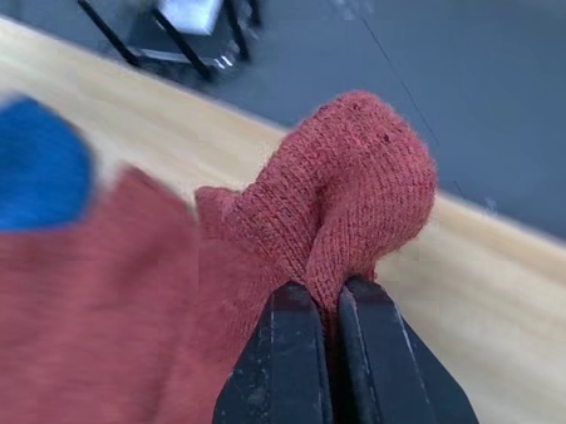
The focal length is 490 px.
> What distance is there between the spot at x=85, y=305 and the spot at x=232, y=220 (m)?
0.093 metres
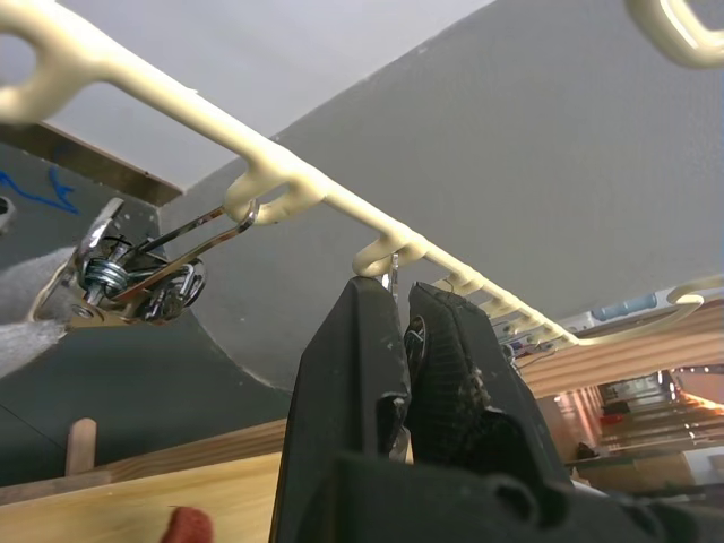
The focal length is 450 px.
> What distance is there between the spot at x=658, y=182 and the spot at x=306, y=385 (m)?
0.657 metres
